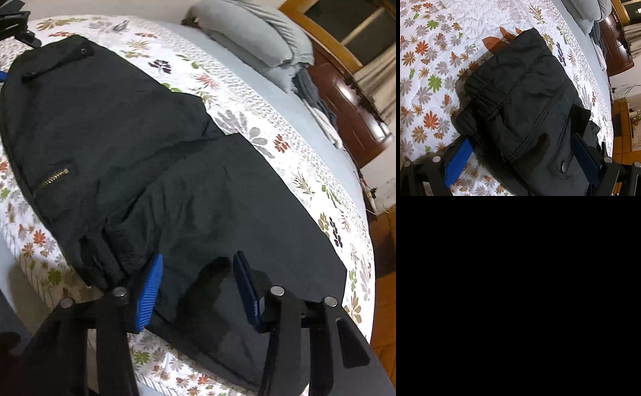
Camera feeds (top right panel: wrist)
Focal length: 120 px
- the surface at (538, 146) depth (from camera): 10.7 centimetres
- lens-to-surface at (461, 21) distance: 11.2 centimetres
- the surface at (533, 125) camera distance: 10.9 centimetres
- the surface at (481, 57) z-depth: 12.8 centimetres
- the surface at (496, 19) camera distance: 16.2 centimetres
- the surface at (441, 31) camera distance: 9.1 centimetres
